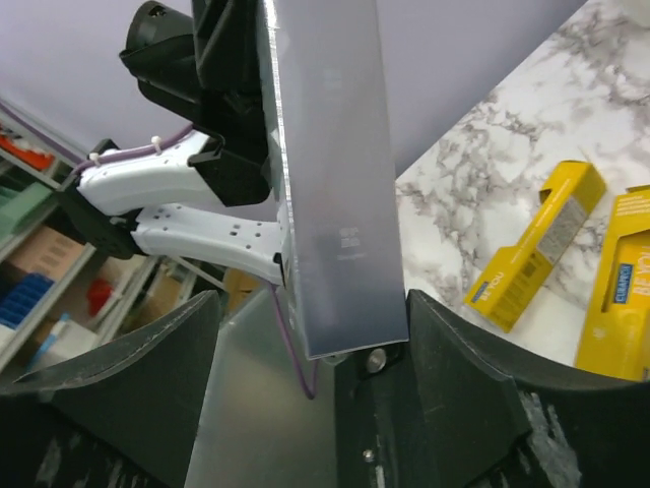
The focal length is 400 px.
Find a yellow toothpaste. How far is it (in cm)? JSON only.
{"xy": [520, 268], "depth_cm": 33.3}
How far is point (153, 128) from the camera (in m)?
0.658
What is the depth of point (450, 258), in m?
0.467
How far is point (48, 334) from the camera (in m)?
1.990
